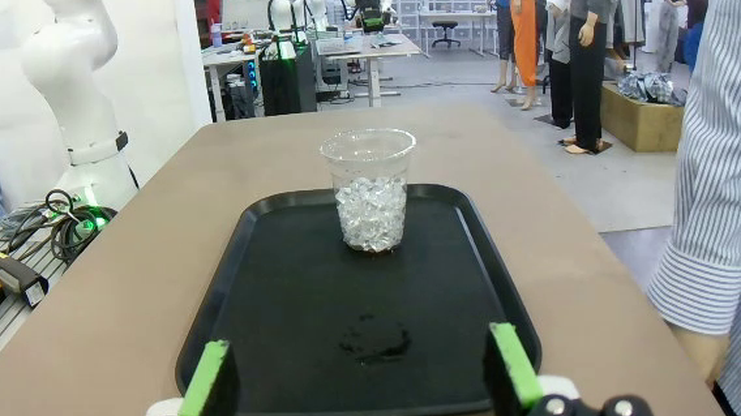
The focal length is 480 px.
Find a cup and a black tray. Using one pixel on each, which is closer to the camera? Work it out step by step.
Cup: at (377, 161), depth ≈ 39.8 cm
Black tray: at (342, 335), depth ≈ 34.5 cm
Compare the depths: 34.5 < 39.8
Closer to the camera: black tray
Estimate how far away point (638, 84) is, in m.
2.89
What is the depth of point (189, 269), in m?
0.46
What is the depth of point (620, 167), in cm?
255.7
